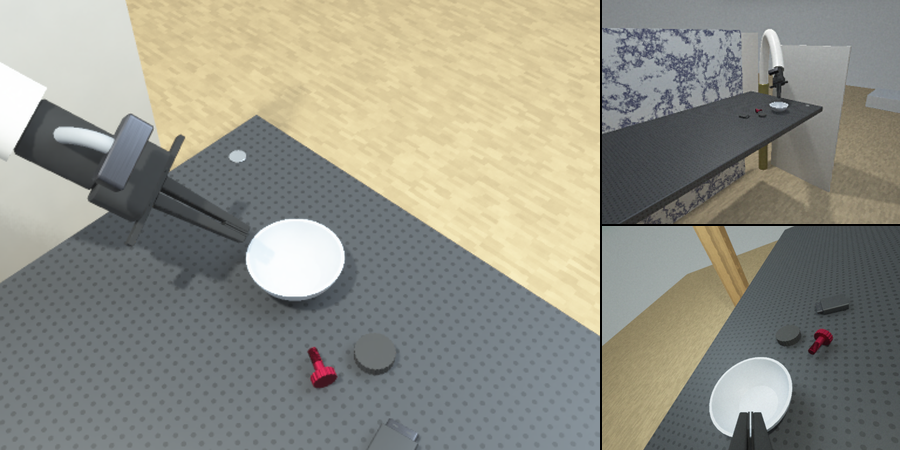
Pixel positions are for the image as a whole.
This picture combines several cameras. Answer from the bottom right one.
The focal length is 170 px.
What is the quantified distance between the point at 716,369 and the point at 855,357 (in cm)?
20.9

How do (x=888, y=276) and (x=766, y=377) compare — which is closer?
(x=766, y=377)

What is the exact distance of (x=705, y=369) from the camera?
0.987ft

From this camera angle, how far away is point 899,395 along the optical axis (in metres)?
0.157

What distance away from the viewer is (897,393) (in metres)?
0.159

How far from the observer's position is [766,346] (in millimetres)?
283

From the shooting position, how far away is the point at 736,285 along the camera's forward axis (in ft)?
5.312

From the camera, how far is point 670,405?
4.765ft

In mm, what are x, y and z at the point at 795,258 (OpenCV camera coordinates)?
(136, -243, 534)

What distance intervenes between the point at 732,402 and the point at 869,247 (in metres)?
0.445

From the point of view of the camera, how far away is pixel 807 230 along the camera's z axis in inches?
27.66

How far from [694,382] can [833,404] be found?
0.217 m

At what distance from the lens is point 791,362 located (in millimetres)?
238

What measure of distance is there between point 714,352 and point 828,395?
0.219 m

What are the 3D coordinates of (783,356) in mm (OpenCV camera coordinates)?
(48, 29, 252)
